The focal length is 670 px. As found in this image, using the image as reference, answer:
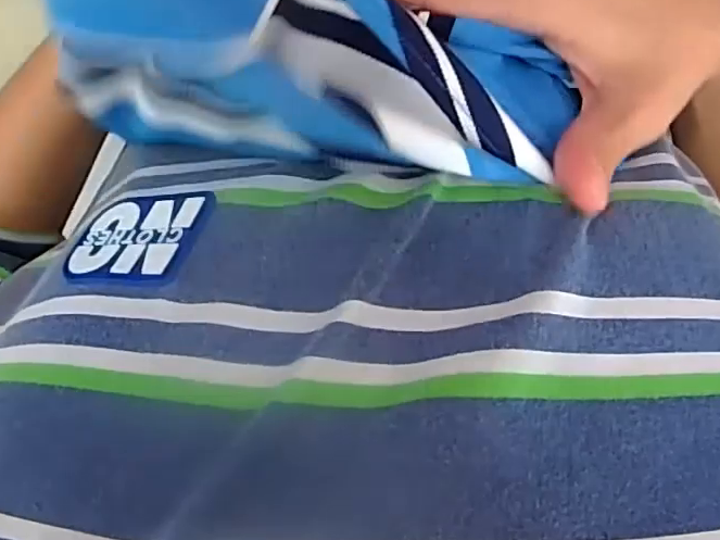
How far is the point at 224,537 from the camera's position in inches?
6.33

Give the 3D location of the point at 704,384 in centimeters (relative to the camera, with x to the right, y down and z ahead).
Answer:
(10.5, 3.9, 18.3)

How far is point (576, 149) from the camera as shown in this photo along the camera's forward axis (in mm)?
214

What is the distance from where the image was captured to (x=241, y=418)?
0.575 ft

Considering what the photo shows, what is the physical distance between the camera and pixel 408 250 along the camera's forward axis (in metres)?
0.203

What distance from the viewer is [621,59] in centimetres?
22.4

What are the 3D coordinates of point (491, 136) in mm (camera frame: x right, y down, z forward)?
(43, -42, 210)

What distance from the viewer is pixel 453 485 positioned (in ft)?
0.553

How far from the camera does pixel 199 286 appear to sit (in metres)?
0.197

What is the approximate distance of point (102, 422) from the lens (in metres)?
0.175

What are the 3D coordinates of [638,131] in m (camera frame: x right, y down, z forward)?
(0.101, -0.045, 0.222)

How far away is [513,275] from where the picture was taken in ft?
0.643
